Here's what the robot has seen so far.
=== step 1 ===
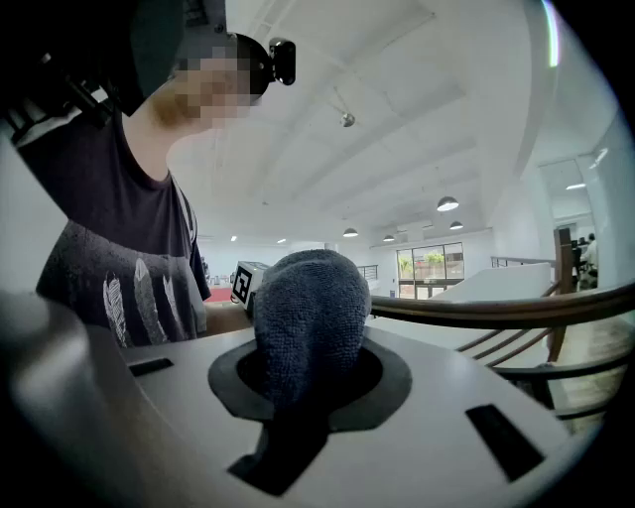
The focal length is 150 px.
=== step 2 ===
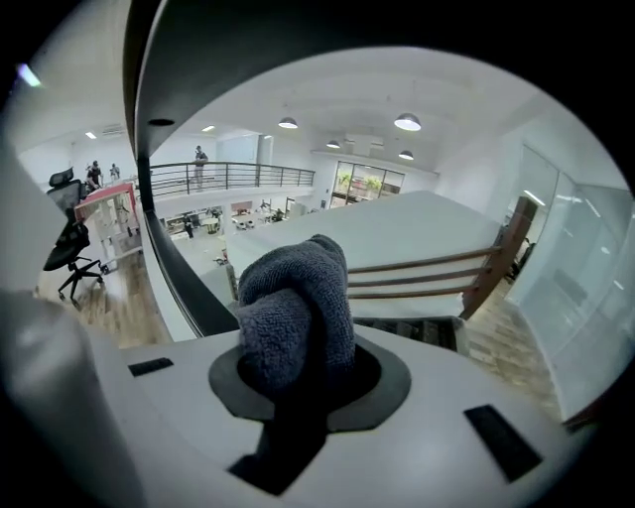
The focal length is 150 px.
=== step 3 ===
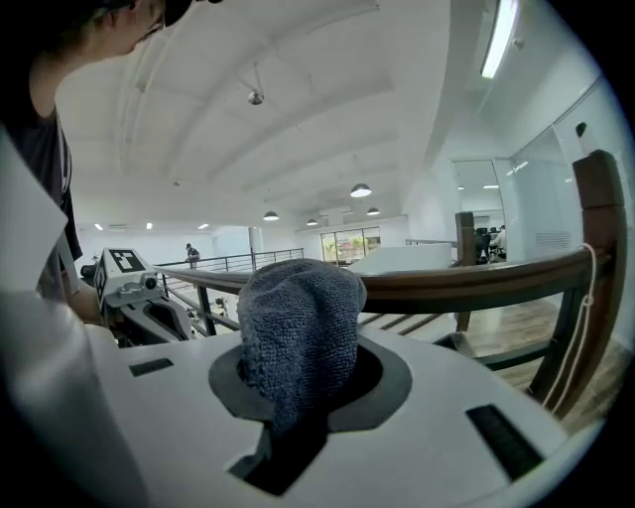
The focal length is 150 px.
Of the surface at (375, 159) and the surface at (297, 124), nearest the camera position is the surface at (297, 124).
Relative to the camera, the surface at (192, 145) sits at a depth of 239 cm.
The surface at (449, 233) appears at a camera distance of 194 cm.
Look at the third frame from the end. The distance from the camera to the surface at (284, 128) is 226 cm.
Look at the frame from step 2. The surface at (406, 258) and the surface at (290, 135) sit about 684 cm from each other.
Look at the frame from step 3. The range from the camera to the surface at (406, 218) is 617 cm.
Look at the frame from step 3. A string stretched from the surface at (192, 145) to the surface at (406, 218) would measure 792 cm.
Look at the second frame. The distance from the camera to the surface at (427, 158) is 439 cm.
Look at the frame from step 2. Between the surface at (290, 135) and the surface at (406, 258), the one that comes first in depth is the surface at (406, 258).
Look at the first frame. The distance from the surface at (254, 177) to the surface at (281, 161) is 95 cm.
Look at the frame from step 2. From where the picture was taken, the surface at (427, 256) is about 119 cm away.
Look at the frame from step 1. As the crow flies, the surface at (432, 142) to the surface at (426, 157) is 48 cm.
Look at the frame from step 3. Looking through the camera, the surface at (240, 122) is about 223 cm away.
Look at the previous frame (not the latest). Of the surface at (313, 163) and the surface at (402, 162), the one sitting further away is the surface at (313, 163).
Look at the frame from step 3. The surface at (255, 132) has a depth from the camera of 259 cm.
